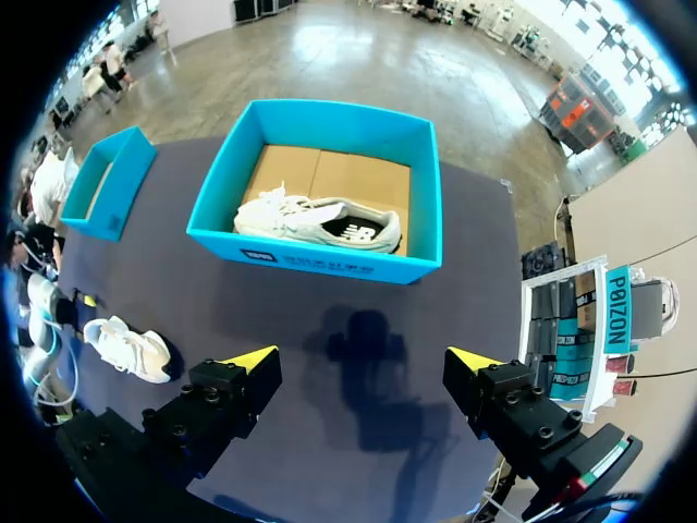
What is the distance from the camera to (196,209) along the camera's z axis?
0.27 meters

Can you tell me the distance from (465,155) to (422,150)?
5.130ft

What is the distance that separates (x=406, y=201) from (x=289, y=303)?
0.32 m

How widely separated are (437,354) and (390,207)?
311 mm

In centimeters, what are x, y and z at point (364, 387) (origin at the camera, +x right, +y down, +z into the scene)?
(0.1, 21.6, 37.7)

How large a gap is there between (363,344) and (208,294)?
31.5cm

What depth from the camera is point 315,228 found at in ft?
1.01

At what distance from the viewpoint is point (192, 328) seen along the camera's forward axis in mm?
350

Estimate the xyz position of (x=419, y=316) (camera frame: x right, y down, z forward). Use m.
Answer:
(0.107, 0.093, 0.423)

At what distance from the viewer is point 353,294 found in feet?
1.36

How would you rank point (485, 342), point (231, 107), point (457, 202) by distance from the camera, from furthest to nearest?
1. point (231, 107)
2. point (457, 202)
3. point (485, 342)

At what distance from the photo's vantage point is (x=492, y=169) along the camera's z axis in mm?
1624

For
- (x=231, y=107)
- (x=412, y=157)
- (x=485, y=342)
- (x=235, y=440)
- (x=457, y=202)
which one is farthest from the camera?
(x=231, y=107)

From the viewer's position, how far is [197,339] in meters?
0.35

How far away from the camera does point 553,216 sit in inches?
65.35

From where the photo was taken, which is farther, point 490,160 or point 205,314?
point 490,160

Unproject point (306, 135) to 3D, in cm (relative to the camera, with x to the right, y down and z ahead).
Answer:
(-12.6, -29.0, 43.2)

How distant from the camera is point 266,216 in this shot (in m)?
0.34

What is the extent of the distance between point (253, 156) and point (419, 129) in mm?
356

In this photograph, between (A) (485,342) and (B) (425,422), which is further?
(A) (485,342)

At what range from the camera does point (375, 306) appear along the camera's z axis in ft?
1.36

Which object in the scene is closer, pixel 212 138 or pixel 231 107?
pixel 212 138

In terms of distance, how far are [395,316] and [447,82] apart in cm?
292.9
